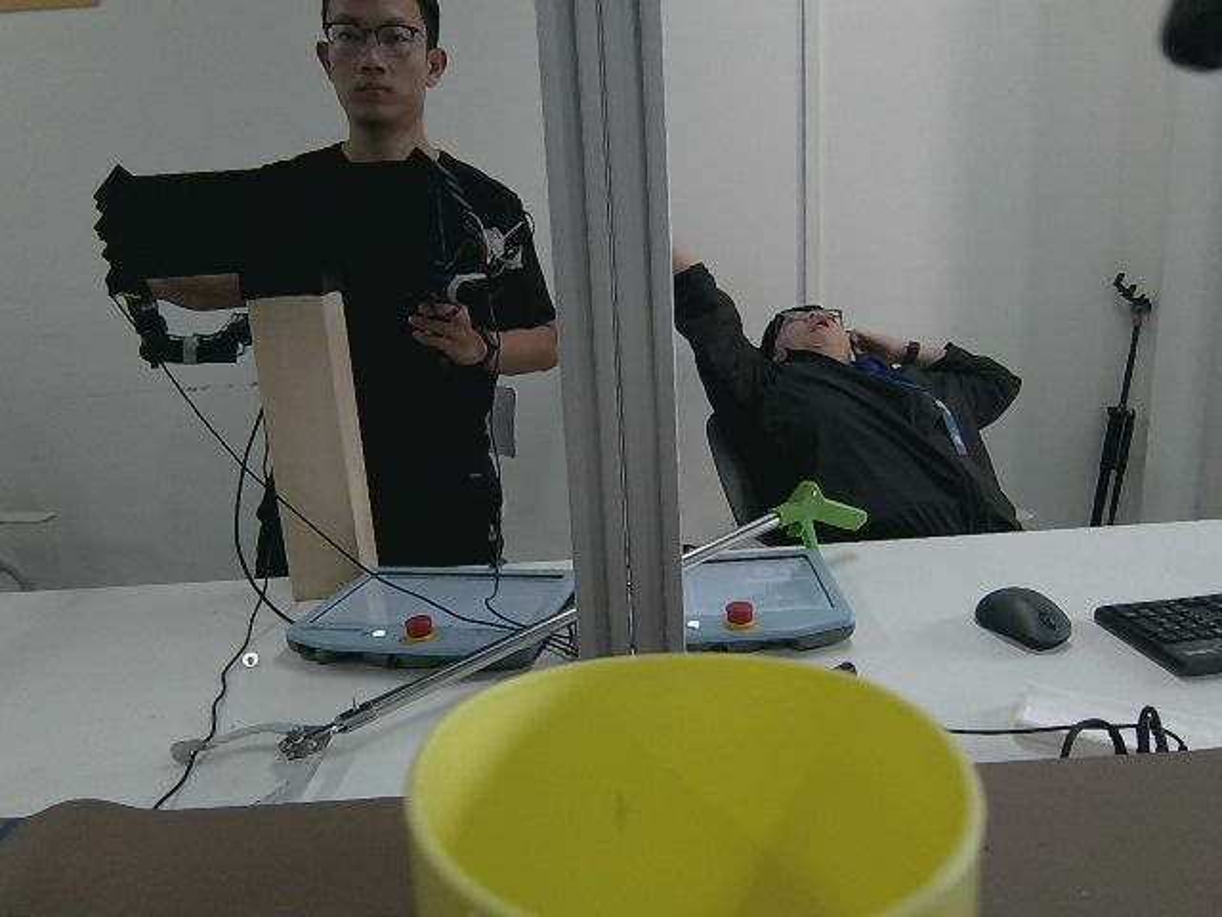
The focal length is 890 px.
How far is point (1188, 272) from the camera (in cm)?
207.1
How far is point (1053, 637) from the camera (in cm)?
90.4
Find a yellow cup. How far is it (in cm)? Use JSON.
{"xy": [707, 784], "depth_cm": 13.9}
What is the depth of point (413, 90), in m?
1.298
